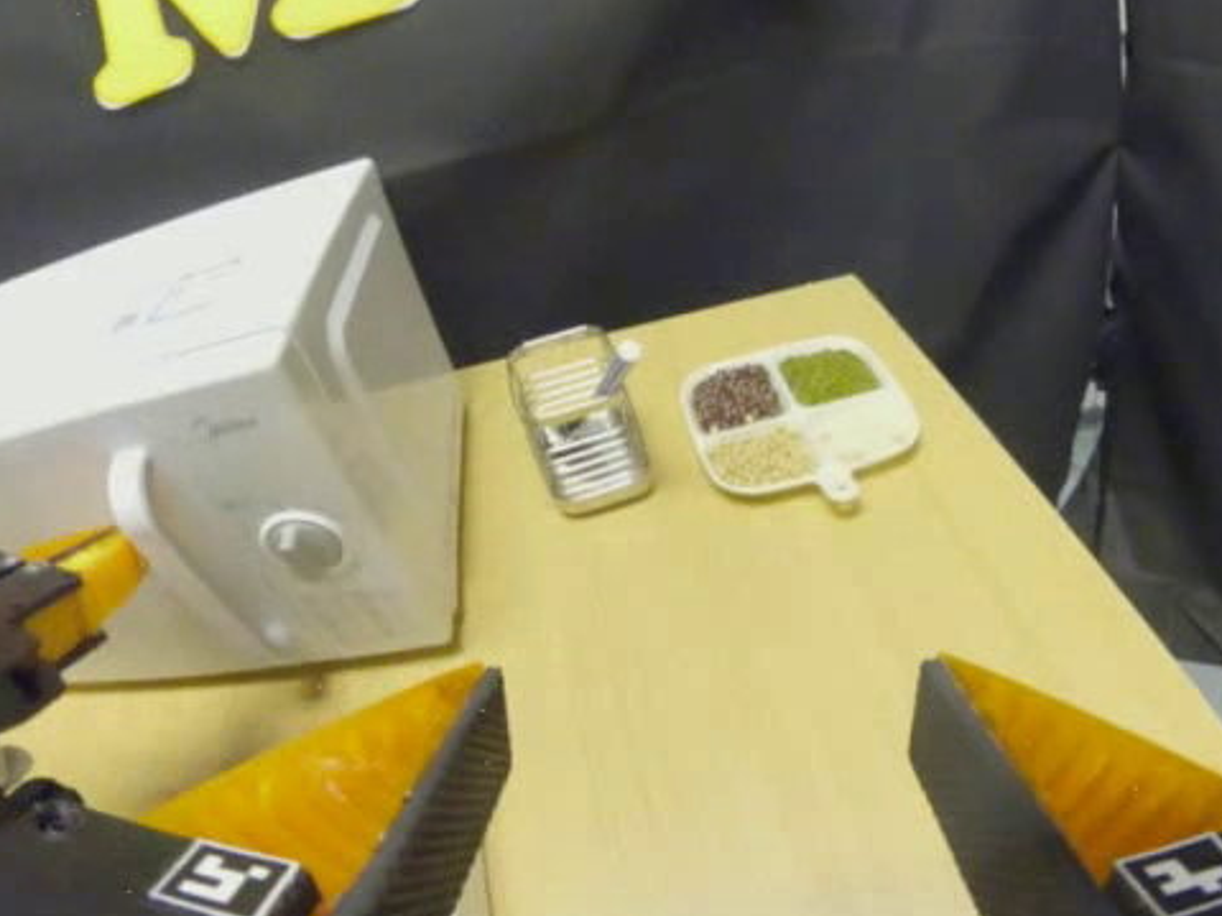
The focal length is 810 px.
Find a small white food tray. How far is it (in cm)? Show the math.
Pixel: (776, 440)
Edge pixels: (698, 457), (909, 399)
Size in pixels = sqrt((909 - 698)^2 + (457 - 399)^2) = 219 px
True size: about 16.6 cm
Depth = focal length * true size / size in pixels = 810 * 16.6 / 219 = 61.4 cm
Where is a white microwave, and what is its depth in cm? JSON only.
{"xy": [187, 389], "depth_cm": 32.2}
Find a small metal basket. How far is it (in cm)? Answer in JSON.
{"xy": [582, 427], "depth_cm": 56.3}
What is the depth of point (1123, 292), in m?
0.931
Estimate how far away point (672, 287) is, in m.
0.870
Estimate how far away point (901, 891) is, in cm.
28.7
